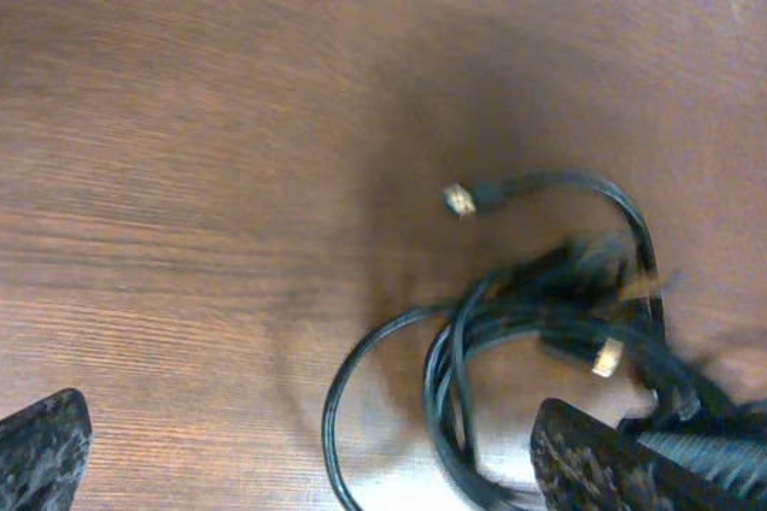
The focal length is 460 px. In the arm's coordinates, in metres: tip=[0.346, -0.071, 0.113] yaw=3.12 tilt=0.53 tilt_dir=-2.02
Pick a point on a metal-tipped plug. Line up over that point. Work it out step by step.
Metal-tipped plug: pixel (456, 196)
Going straight down, the gripper lands at: (255, 334)
Gap right in the picture ≈ 0.105 m
Gap up in the picture ≈ 0.069 m
Picture right, in the arm's axes = (cos(yaw), sin(yaw)) = (cos(3.12), sin(3.12)) = (-1.000, 0.022)
Picture up, in the arm's axes = (-sin(yaw), cos(yaw)) = (-0.022, -1.000)
Move = gap right × picture right + gap up × picture up = 0.105 × (-1.000, 0.022) + 0.069 × (-0.022, -1.000) = (-0.107, -0.067) m
New position = tip + move = (0.346, -0.071) + (-0.107, -0.067) = (0.239, -0.138) m
Distance to move = √((-0.107)² + (-0.067)²) = 0.126 m
Already lined up (within 0.02 m)? 0.126 ≥ 0.02, so no
